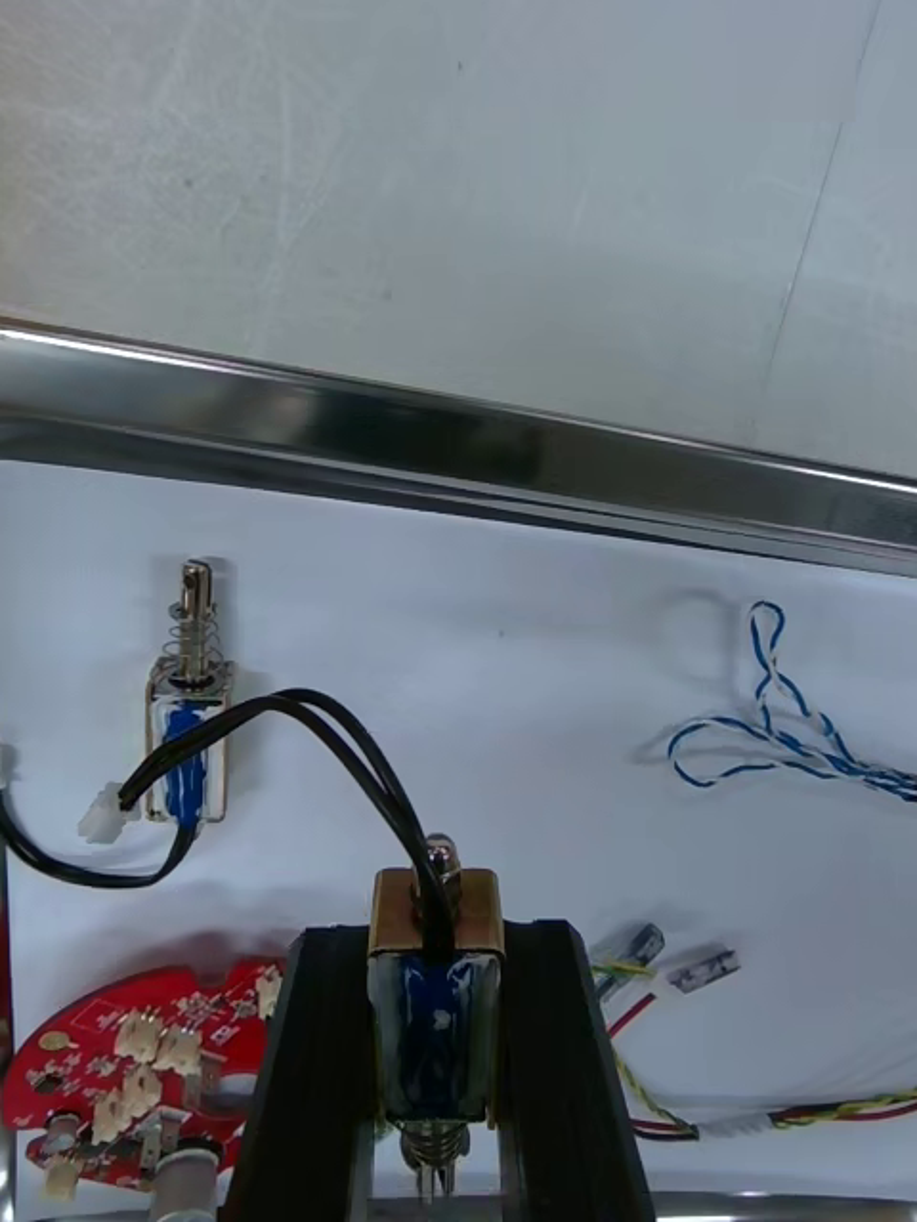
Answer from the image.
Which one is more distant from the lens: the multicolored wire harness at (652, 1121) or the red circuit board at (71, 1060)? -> the multicolored wire harness
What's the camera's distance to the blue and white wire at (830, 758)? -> roughly 179 millimeters
